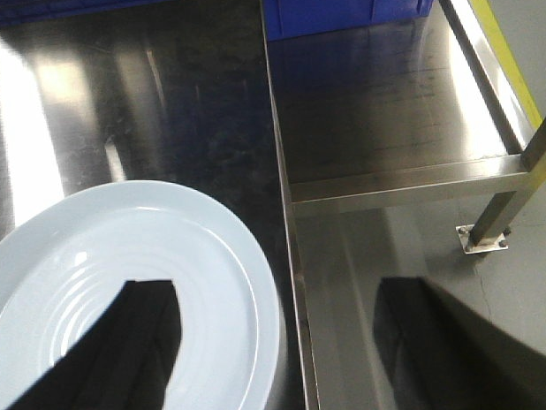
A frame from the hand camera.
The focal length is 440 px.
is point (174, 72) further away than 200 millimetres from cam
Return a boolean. True
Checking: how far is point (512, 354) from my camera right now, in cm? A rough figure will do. 8 centimetres from the camera.
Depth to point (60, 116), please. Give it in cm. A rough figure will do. It's about 34 centimetres away.
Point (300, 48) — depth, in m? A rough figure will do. That's 0.97 metres.
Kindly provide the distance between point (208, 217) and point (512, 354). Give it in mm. I get 201 millimetres.
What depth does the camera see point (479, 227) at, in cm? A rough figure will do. 94 centimetres or so.
